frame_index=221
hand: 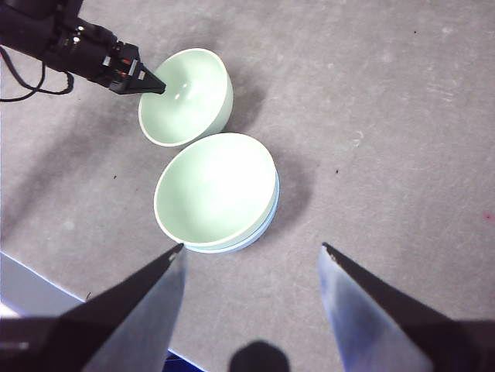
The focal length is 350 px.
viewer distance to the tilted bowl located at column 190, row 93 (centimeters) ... 50.4
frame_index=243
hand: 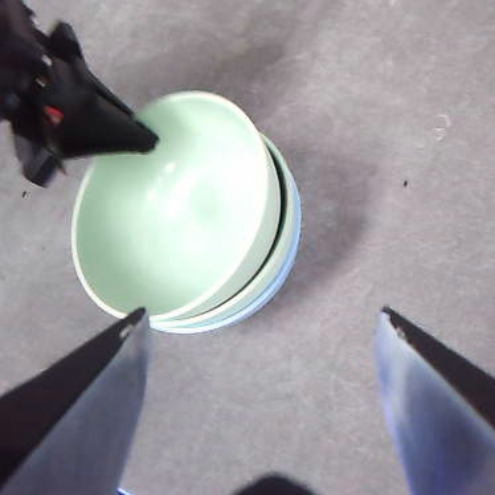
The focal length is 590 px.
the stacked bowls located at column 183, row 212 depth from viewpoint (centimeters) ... 40.1
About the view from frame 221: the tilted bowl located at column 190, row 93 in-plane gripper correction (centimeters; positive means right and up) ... [-9.2, 1.3]
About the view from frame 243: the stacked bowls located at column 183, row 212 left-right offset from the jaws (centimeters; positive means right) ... -5.5
